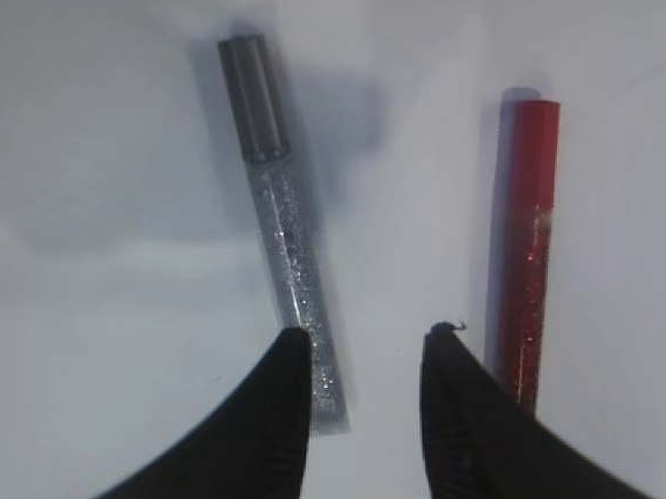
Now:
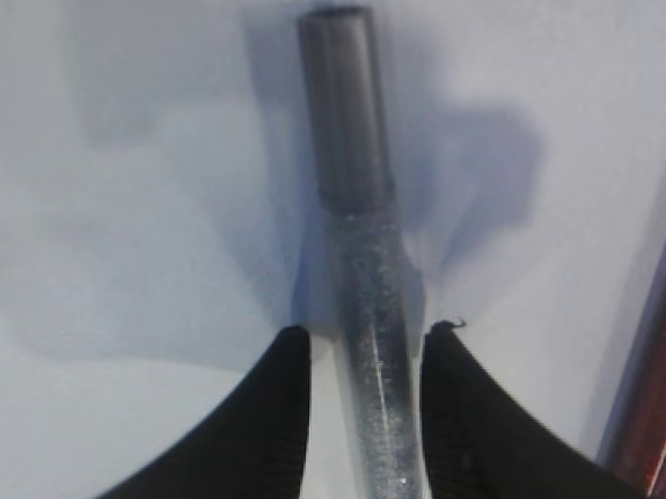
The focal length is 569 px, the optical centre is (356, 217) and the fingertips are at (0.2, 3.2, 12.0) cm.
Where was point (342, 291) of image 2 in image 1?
[262, 221]
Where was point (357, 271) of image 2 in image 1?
[267, 201]
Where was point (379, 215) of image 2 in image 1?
[280, 162]
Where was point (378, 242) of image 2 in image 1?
[280, 181]
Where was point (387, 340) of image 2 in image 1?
[297, 255]
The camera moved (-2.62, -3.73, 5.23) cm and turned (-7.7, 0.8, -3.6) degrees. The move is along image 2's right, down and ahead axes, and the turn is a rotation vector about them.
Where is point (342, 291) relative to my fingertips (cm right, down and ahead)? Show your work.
In image 1: (262, 221)
Lens distortion: small
Without the rotation = (262, 221) rotated by (7.7, -0.8, 3.6) degrees = (255, 138)
Parallax in y = 138 - 291 = -153 px
Pixels from centre = 138 - 217 = -79 px
Depth = (focal length * move down - pixels from centre * move ahead) / parallax = (569 * (-3.73) - (-79) * 5.23) / (-153) = (-2122.37 - (-413.17)) / (-153) = -1709.2 / (-153) = 11.2 cm
Right of the camera = (x - centre x) * depth / focal length = (342 - 356) * 11.2 / 569 = -0.3 cm
Down from the camera = (y - centre y) * depth / focal length = (291 - 217) * 11.2 / 569 = 1.5 cm
Offset = (right, down, depth) - fingertips = (-0.3, 1.5, 11.2) - (0.2, 3.2, 12.0) = (-0.5, -1.7, -0.8) cm
Between the fingers? no
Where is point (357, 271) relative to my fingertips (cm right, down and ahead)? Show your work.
In image 1: (267, 201)
Lens distortion: small
Without the rotation = (267, 201) rotated by (7.7, -0.8, 3.6) degrees = (261, 118)
Parallax in y = 118 - 271 = -153 px
Pixels from centre = 118 - 217 = -99 px
Depth = (focal length * move down - pixels from centre * move ahead) / parallax = (569 * (-3.73) - (-99) * 5.23) / (-153) = (-2122.37 - (-517.77)) / (-153) = -1604.6 / (-153) = 10.5 cm
Right of the camera = (x - centre x) * depth / focal length = (357 - 356) * 10.5 / 569 = 0.0 cm
Down from the camera = (y - centre y) * depth / focal length = (271 - 217) * 10.5 / 569 = 1.0 cm
Offset = (right, down, depth) - fingertips = (0.0, 1.0, 10.5) - (0.2, 3.2, 12.0) = (-0.2, -2.2, -1.5) cm
Between the fingers? no
